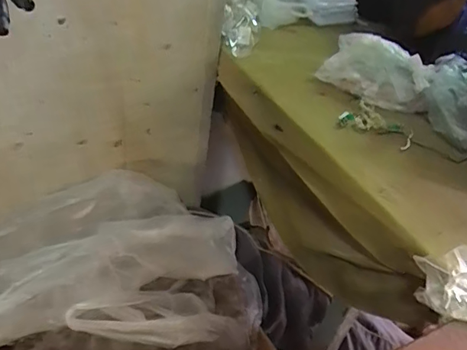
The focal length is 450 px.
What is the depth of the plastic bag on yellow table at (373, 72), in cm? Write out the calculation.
Edge pixels: (324, 61), (426, 110)
Real span ≈ 16.2 cm
Span in the image = √((426 - 324)² + (110 - 61)²) = 113 px
Distance = focal length · real span / span in the image = 450 · 16.2 / 113 = 64.5 cm
